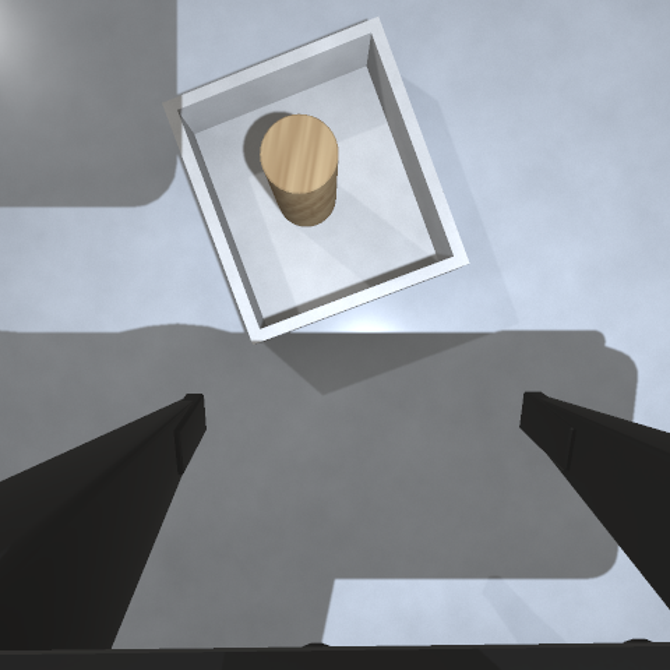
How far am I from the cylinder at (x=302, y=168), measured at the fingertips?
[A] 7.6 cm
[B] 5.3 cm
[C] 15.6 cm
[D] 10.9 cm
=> D
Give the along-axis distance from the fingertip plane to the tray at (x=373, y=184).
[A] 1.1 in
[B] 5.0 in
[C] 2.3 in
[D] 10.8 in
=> B
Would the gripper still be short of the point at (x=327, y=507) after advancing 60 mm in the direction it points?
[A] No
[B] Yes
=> B
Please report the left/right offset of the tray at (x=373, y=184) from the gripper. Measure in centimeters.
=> 1.9 cm right.
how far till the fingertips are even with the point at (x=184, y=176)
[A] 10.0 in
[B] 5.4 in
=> B
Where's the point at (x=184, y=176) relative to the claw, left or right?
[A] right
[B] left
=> B
